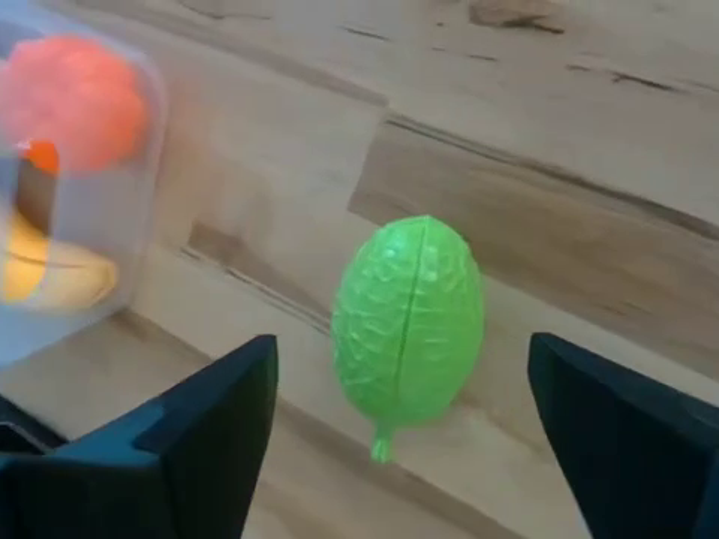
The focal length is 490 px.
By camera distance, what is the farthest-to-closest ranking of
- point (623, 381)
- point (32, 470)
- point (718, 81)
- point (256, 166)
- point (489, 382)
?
point (256, 166) → point (489, 382) → point (718, 81) → point (623, 381) → point (32, 470)

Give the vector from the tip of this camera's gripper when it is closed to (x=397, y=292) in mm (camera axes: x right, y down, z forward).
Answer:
(1, -12, 37)

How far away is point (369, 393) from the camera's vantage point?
0.15 metres

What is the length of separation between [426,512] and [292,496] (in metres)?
0.06

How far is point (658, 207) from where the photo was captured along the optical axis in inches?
6.09

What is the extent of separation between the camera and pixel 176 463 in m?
0.06

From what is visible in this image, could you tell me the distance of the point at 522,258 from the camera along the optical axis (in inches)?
6.77

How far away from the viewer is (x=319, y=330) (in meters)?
0.20

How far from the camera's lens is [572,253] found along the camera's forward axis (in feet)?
0.54

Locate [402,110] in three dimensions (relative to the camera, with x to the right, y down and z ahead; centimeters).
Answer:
(1.6, -5.9, 17.9)

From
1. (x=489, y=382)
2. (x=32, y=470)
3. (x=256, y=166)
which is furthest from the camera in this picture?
(x=256, y=166)

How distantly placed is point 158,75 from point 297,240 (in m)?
0.10

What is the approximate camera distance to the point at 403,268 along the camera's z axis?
147 millimetres

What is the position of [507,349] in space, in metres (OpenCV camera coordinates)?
(0.054, 0.030, 0.179)

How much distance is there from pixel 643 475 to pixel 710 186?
11.8cm

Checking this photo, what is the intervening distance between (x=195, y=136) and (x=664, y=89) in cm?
17.8

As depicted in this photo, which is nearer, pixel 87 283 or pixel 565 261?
pixel 565 261

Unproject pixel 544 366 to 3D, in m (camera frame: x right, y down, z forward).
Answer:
(0.038, 0.020, 0.098)

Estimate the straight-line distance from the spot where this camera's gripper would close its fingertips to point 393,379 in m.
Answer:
0.04

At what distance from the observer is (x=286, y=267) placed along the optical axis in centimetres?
20.6

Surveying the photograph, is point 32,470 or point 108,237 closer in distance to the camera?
point 32,470

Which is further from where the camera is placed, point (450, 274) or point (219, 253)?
point (219, 253)

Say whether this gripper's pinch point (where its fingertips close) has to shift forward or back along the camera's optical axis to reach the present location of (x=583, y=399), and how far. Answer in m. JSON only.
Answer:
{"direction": "back", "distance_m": 0.025}

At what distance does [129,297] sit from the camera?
237 millimetres

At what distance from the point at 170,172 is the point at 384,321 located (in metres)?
0.13

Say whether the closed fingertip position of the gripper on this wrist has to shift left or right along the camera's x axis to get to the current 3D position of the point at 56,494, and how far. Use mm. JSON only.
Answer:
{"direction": "left", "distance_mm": 36}
